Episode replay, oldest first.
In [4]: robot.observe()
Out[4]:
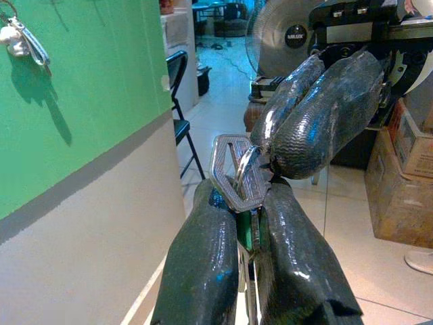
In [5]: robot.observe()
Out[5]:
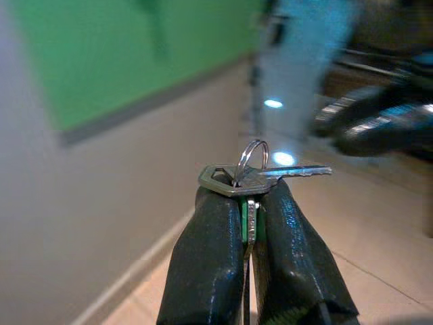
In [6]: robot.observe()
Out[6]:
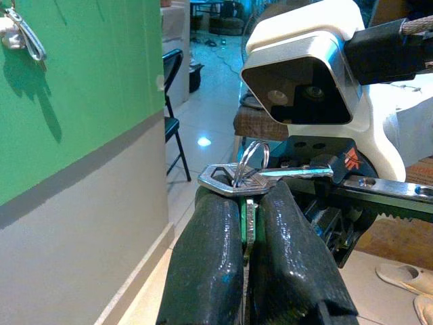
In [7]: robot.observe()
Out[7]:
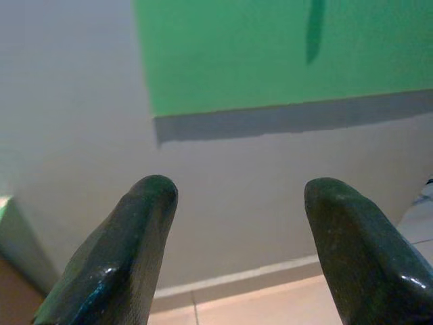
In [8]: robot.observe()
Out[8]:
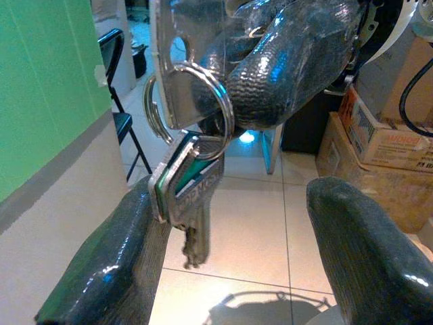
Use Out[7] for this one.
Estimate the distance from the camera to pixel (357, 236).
6.7cm.
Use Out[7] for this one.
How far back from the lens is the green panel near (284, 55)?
35.7cm.
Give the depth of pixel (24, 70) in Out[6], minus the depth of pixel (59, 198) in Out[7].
-6.0cm.
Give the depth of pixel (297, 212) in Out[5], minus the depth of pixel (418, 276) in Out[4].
-92.9cm.
